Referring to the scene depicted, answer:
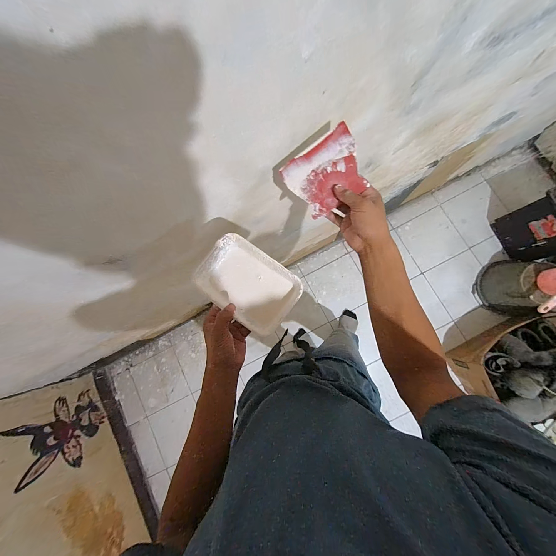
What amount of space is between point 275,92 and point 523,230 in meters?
1.491

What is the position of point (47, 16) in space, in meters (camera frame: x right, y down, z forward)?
(-0.163, -0.185, 0.167)

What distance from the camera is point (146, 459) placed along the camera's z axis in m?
1.229

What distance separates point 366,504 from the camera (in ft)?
0.963

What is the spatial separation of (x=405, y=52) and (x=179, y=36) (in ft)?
1.097

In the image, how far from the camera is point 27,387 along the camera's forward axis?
943 millimetres

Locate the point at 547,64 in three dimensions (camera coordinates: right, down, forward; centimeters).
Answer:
(67.7, -53.7, 59.3)

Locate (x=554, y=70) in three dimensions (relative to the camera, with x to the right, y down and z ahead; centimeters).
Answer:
(73.8, -55.5, 63.0)

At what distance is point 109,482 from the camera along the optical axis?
1065mm

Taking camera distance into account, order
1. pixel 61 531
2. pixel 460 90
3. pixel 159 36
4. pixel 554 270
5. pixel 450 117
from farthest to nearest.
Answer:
pixel 554 270, pixel 61 531, pixel 450 117, pixel 460 90, pixel 159 36

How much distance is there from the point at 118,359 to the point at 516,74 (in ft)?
6.344

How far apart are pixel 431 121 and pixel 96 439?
179.1cm

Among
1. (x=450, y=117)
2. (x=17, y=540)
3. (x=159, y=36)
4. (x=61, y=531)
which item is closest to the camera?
(x=159, y=36)

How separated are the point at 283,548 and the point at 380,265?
0.384 meters

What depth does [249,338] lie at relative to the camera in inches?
53.10

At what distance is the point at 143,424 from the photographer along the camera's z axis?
127.8 centimetres

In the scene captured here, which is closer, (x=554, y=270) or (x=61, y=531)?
(x=61, y=531)

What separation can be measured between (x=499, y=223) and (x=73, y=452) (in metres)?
2.327

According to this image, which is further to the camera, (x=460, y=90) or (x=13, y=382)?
(x=13, y=382)

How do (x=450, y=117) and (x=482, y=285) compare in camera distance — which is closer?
(x=450, y=117)

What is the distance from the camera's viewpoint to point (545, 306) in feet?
3.115

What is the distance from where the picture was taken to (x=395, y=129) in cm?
53.4

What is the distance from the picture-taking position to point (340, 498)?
0.304 m
